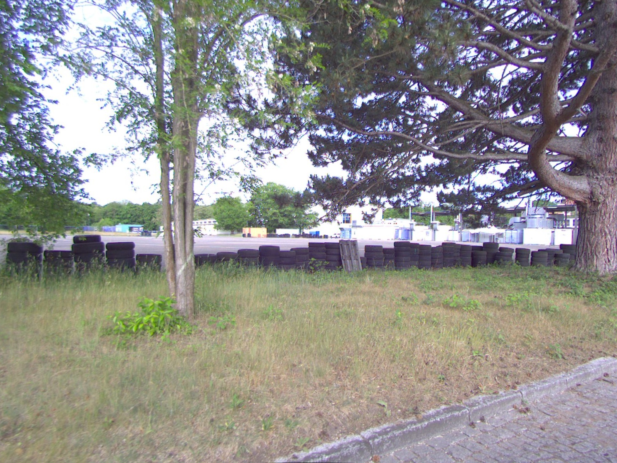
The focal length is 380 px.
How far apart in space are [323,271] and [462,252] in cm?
867

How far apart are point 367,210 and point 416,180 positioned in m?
5.04

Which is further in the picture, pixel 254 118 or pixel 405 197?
pixel 405 197

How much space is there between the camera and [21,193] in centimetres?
786

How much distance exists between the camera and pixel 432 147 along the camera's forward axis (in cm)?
1014

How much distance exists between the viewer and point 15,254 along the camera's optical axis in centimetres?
781

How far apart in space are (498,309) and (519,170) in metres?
14.4

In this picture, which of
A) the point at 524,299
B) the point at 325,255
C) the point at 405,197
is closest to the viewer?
the point at 524,299

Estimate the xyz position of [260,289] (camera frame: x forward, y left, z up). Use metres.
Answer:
(7.05, 0.89, -1.03)

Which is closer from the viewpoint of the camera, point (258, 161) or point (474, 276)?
point (258, 161)

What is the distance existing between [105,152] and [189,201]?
199 cm

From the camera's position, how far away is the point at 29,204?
8.06 metres

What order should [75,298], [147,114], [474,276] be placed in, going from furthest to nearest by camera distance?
1. [474,276]
2. [75,298]
3. [147,114]

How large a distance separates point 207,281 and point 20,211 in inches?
157

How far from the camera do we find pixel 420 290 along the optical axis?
7473 millimetres

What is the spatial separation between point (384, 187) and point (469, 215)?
6563 millimetres

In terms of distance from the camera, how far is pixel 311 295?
6.58 m

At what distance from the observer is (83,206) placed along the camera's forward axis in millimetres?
8681

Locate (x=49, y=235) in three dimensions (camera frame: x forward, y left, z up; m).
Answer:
(7.85, 5.33, -0.07)

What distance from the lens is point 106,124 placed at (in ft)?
19.6

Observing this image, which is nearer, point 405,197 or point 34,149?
point 34,149

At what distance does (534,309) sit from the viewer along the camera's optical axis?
19.6 ft

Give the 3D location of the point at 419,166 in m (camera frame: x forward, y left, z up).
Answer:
(14.42, -4.21, 2.39)
